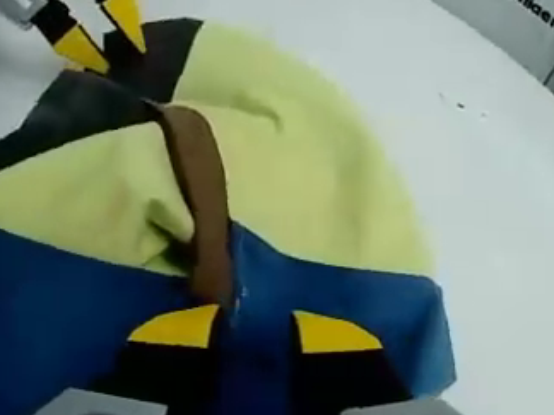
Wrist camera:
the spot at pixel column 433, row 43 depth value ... 50.7 cm
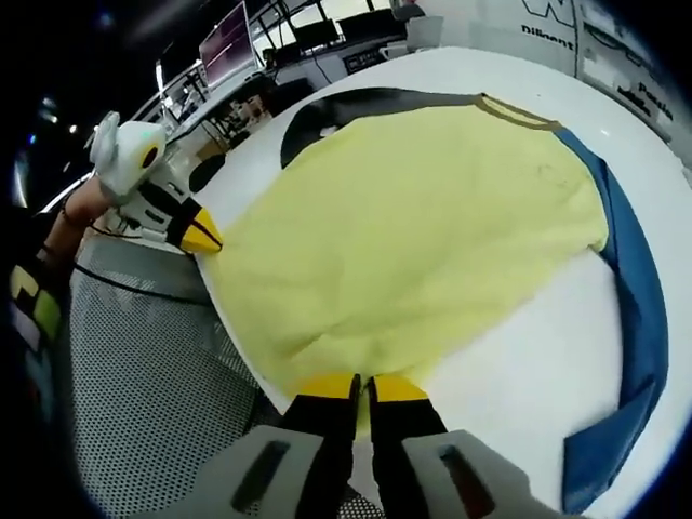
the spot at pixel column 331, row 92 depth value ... 39.8 cm
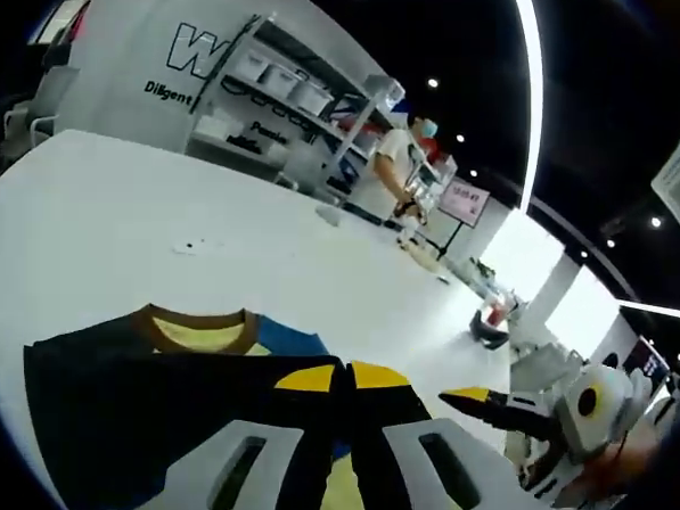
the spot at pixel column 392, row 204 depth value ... 159.5 cm
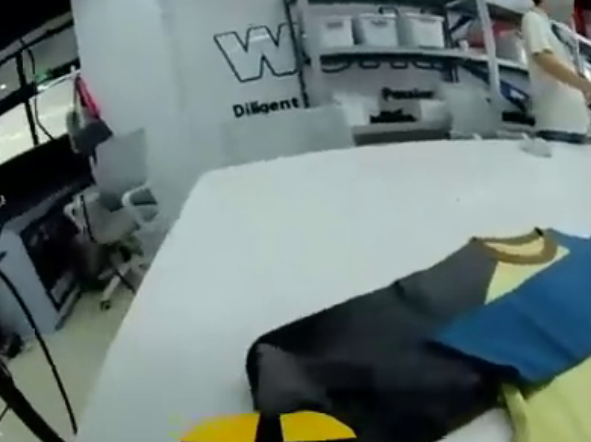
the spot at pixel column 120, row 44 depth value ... 187.9 cm
